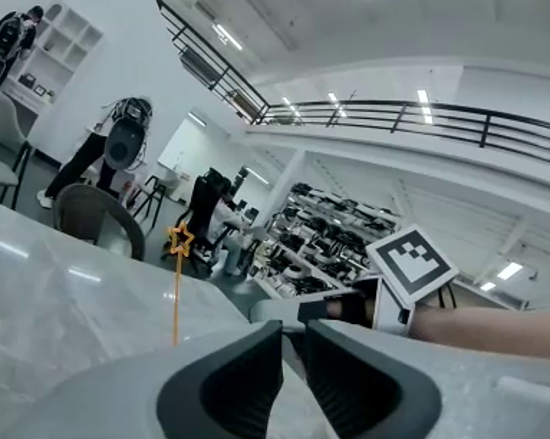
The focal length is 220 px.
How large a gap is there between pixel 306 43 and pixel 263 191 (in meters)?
5.402

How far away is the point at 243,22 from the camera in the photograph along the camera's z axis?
17.798ft

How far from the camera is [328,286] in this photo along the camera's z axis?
2882mm

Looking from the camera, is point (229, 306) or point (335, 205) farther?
point (335, 205)

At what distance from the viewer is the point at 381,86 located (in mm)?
4930

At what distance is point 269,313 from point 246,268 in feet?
10.510

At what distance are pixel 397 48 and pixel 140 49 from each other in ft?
15.411

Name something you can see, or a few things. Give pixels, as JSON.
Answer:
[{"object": "star stick", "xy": [177, 293]}]

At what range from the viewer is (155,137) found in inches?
120.67

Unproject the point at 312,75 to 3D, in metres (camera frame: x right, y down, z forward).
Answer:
(0.983, -4.030, 5.290)

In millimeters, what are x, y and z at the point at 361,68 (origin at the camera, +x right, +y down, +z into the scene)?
(1958, -3560, 4189)

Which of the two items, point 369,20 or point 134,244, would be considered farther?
point 369,20

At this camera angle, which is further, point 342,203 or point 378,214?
point 342,203

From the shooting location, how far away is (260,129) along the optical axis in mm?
4948

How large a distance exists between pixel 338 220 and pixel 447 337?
9.372 ft

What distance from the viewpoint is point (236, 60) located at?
23.137 feet

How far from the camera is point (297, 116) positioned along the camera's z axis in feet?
15.588

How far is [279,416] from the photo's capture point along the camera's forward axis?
0.292 metres
